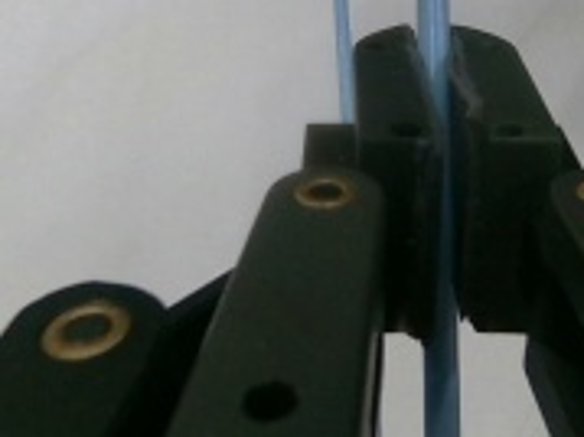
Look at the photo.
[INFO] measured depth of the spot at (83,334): 7cm
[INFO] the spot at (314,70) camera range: 34cm
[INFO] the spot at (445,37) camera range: 11cm
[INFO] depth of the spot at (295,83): 34cm
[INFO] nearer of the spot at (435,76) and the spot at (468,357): the spot at (435,76)
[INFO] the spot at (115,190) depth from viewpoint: 31cm
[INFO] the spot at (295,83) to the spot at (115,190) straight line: 10cm
